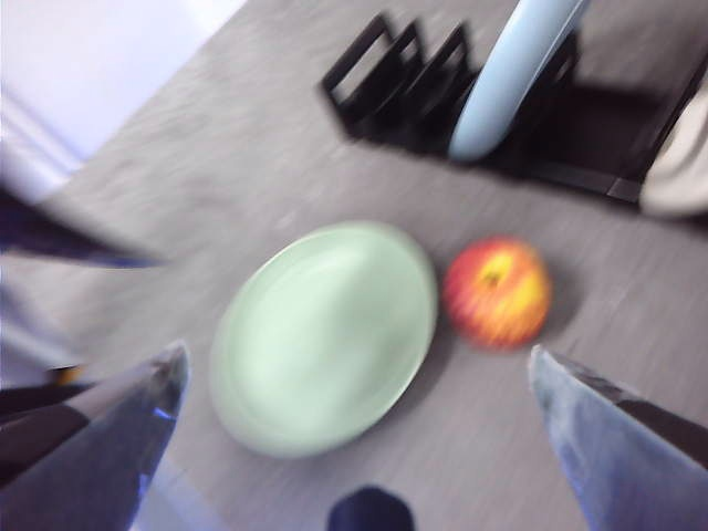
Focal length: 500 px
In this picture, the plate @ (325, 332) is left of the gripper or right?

Left

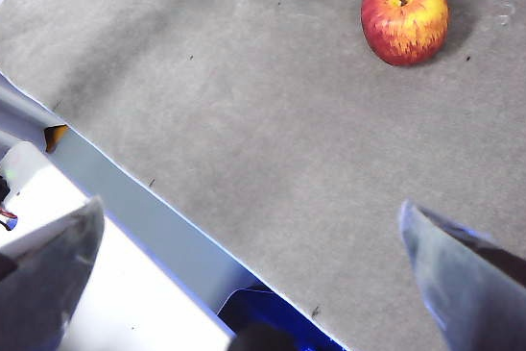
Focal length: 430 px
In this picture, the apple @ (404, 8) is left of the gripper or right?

Right

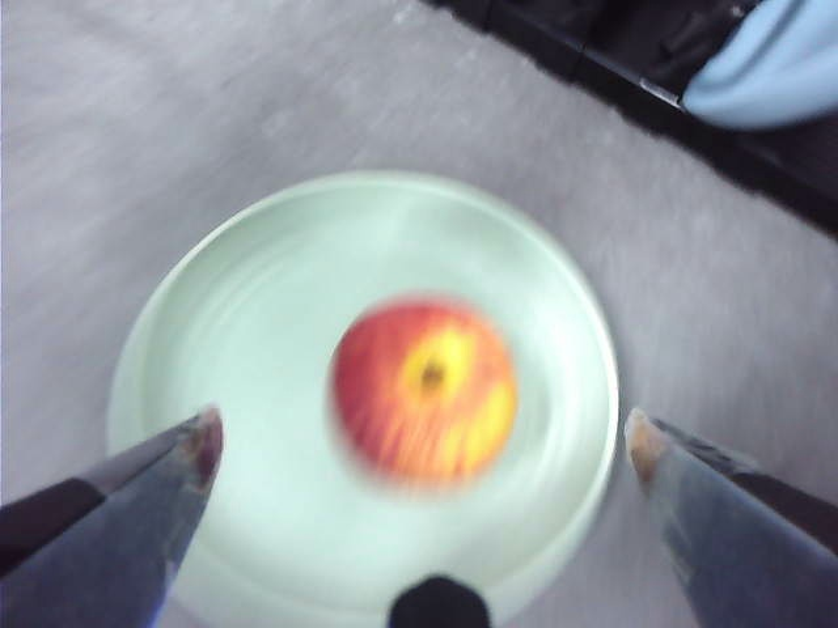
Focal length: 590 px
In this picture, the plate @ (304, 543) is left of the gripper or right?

Left

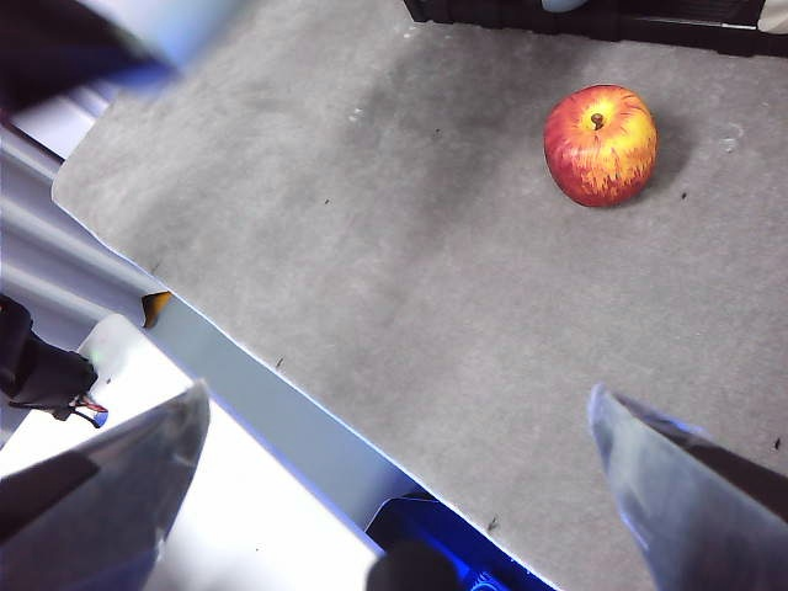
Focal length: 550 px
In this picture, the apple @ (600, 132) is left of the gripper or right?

Right

